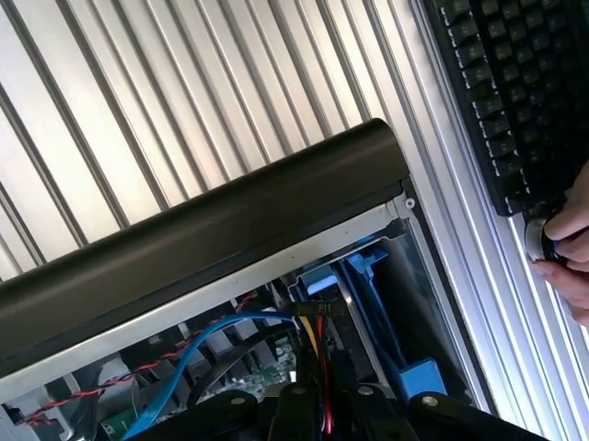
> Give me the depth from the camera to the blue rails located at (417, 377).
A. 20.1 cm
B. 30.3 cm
A
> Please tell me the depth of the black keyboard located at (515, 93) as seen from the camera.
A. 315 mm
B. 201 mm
A
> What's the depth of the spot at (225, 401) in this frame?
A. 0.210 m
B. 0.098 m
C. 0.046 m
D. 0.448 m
B
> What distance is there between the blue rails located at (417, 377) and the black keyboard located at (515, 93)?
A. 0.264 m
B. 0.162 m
A
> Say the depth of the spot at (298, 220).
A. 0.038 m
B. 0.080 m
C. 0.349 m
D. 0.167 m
D
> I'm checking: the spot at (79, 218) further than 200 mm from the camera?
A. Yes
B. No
A
